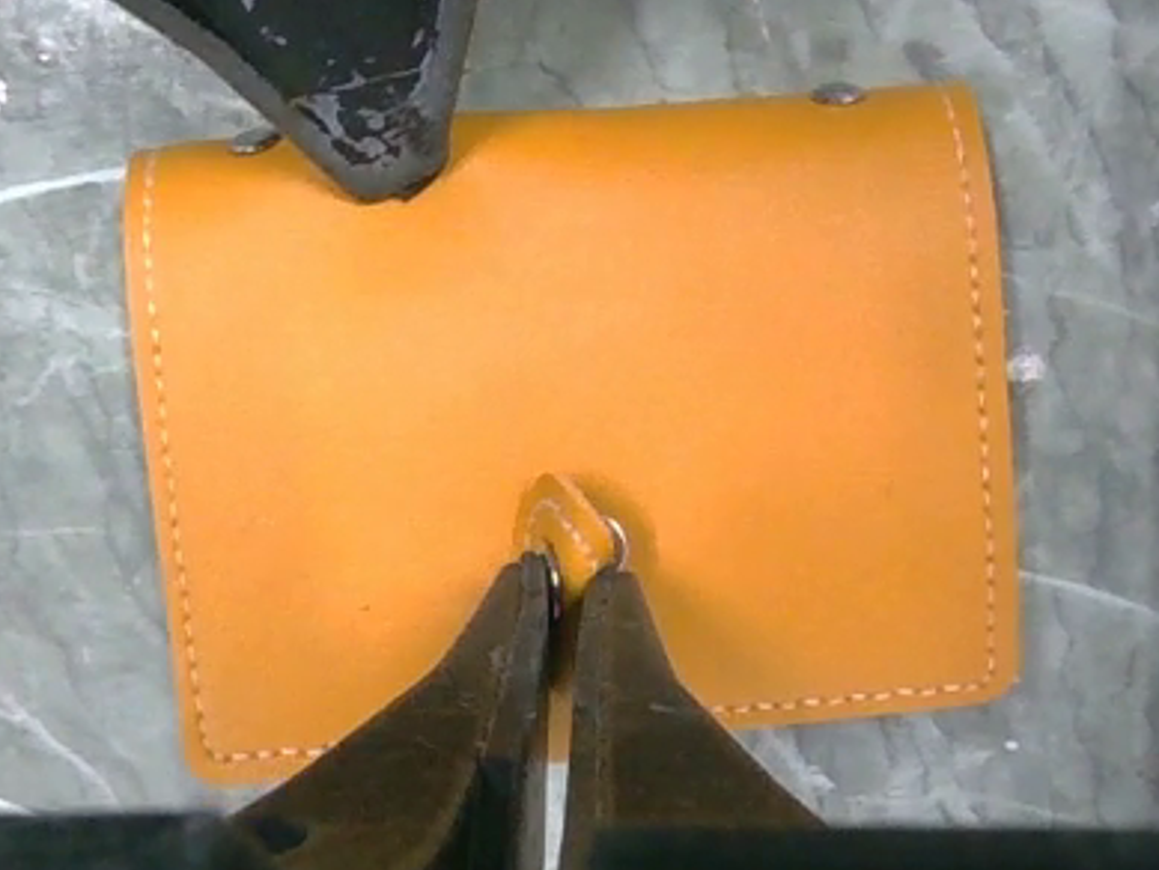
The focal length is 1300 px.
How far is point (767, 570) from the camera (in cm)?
16.1
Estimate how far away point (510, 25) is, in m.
0.167
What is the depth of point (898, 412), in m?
0.160
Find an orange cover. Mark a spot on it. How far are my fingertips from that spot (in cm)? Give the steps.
Where the fingertips would meet: at (569, 601), depth ≈ 14.9 cm
Orange cover: at (671, 311), depth ≈ 15.7 cm
Forward = object depth − fingertip depth = 15.7 − 14.9 = 0.8 cm
Right of the fingertips ≈ 1.2 cm
Down from the fingertips ≈ -3.4 cm
Straight-line distance = √(forward² + right² + down²) = √(0.8² + 1.2² + (-3.4)²) = 3.7 cm
